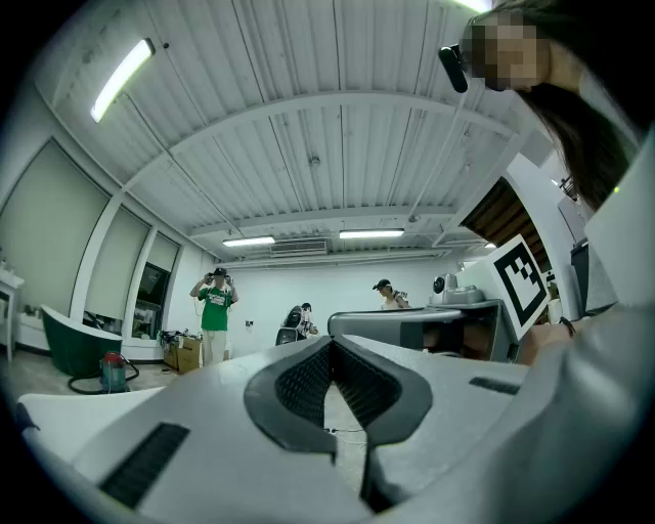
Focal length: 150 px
the spot at (276,255) depth (from camera) (metres)	3.57
the spot at (186,305) camera distance (metres)	2.70
nearest to cam (the spot at (274,228)|the spot at (242,285))	spot at (274,228)
